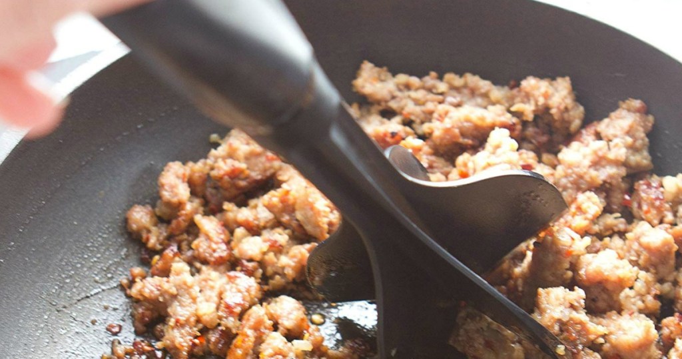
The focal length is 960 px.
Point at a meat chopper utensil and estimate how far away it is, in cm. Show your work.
Pixel: (447, 221)
Opposite edges: (306, 269), (556, 189)
Span in pixels = √((556 - 306)² + (269 - 189)²) = 262 px
Physical span ≈ 8.5 cm
Distance from the camera = focal length · physical span / span in pixels = 960 · 8.5 / 262 = 31.1 cm
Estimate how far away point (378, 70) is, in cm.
38.0
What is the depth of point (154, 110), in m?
0.37
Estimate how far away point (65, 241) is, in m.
0.34
